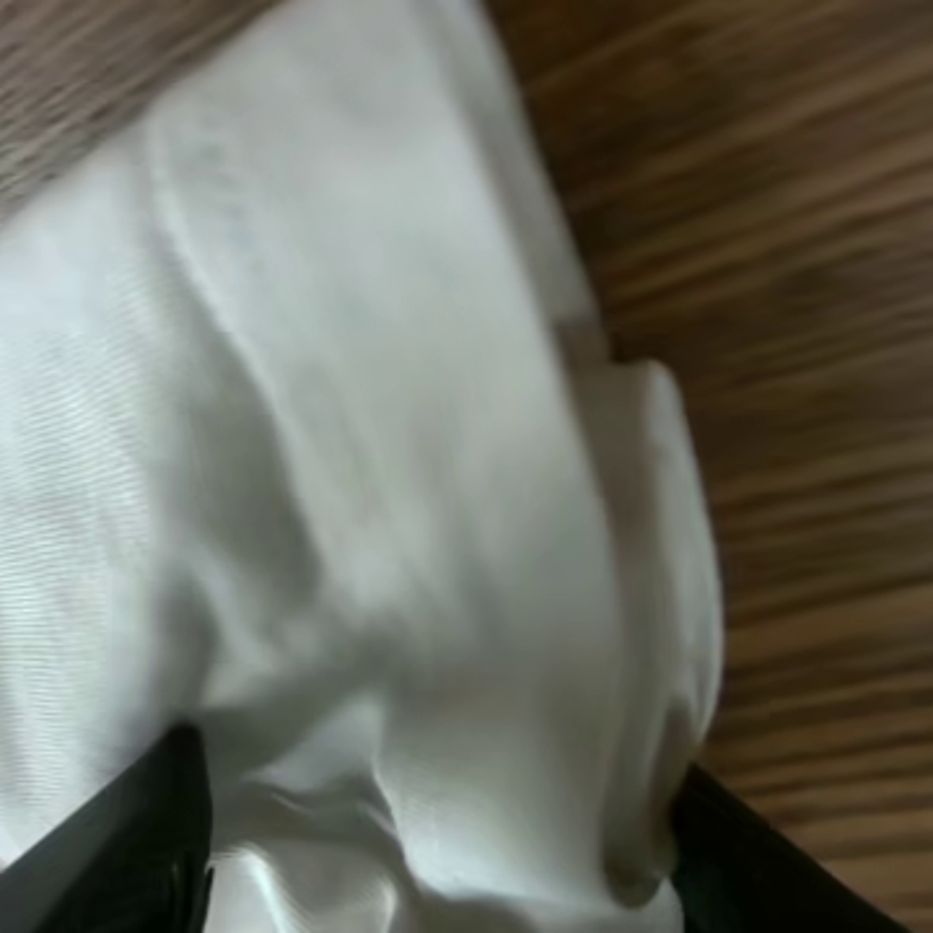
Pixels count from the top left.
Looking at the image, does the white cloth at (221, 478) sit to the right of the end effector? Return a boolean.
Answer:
false
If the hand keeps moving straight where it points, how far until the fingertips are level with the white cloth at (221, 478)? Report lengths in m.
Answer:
0.012
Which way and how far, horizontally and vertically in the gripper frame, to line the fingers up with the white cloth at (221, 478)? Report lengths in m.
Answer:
0.023 left and 0.031 up
